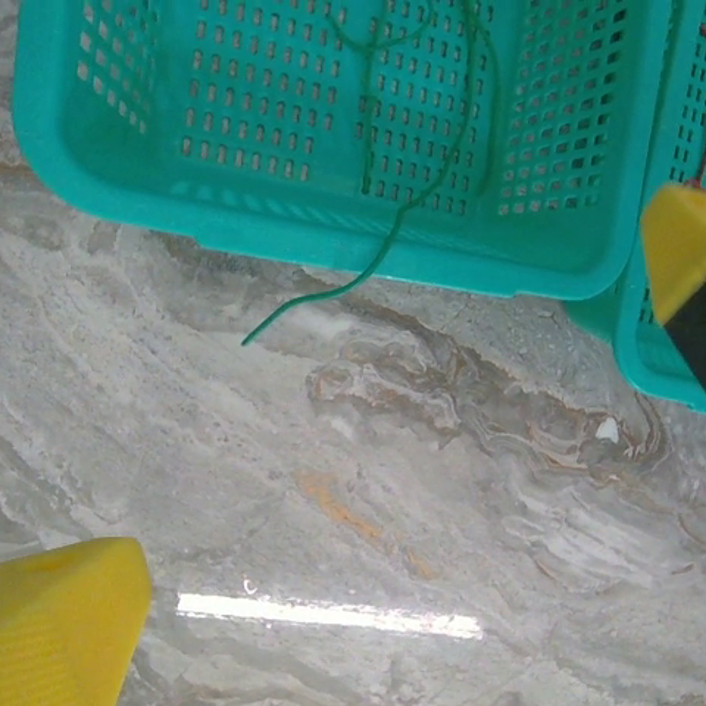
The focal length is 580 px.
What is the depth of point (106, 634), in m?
0.08
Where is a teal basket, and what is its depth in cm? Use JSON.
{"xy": [202, 118], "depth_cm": 30.4}
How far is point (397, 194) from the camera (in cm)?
34.7
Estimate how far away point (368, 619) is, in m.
0.37
